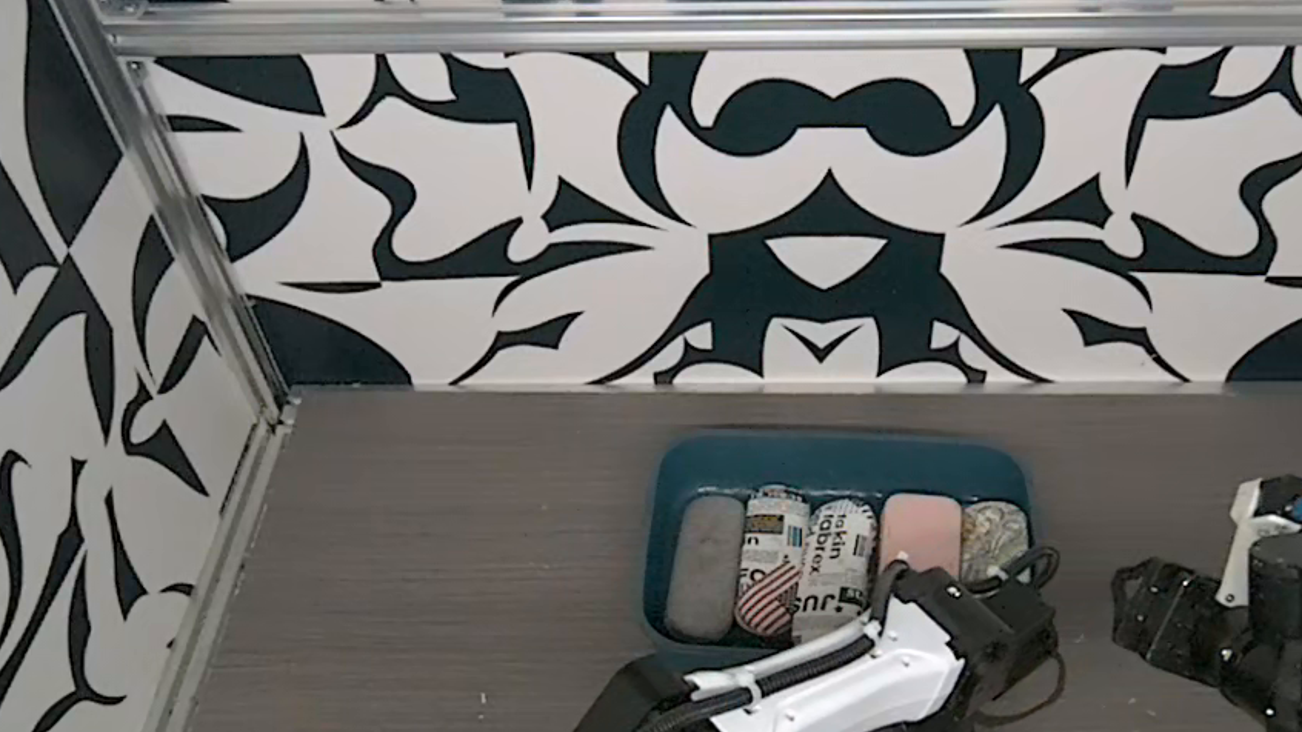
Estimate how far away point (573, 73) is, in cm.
99.3
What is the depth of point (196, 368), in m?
1.138
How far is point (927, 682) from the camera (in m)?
0.674
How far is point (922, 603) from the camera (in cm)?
70.8
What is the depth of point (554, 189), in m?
1.094
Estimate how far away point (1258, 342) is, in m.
1.244
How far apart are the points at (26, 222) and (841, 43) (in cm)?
65.6
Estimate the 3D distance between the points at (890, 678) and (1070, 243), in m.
0.640
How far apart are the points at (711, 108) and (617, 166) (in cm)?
10.5
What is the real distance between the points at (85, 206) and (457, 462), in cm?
41.3
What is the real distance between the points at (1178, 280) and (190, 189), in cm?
95.4
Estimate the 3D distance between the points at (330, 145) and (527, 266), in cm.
20.8
